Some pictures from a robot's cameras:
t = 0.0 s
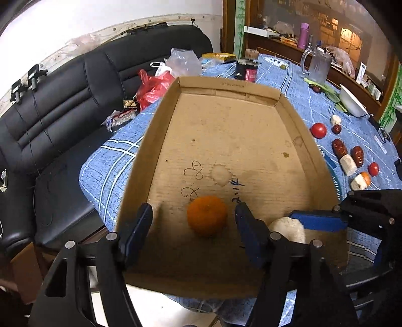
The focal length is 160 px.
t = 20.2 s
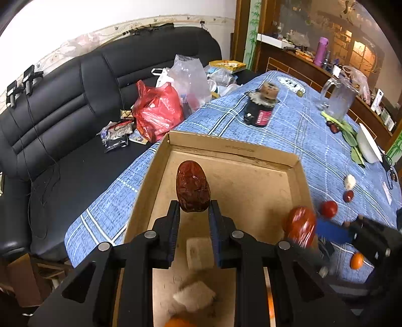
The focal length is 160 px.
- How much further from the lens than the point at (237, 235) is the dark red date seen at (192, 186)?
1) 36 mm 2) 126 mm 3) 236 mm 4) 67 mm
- 1
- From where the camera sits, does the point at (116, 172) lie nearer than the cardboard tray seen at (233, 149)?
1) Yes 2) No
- 2
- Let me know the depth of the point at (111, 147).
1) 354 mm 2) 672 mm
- 2
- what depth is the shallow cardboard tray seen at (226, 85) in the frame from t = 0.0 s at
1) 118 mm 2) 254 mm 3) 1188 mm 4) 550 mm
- 2
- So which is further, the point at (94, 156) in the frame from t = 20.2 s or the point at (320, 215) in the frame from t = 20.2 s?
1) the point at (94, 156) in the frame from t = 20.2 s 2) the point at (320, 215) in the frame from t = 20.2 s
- 1
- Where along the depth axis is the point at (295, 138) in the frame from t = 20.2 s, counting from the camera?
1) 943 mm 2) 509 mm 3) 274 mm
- 3
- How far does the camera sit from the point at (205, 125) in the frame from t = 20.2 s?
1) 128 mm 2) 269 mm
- 2
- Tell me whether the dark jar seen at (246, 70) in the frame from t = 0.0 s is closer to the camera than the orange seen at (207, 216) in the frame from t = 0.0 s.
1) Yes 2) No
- 2
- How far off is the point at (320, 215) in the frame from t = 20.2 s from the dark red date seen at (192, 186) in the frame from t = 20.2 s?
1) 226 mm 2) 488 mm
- 1
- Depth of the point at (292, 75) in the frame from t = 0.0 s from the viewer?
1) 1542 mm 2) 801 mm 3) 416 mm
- 3
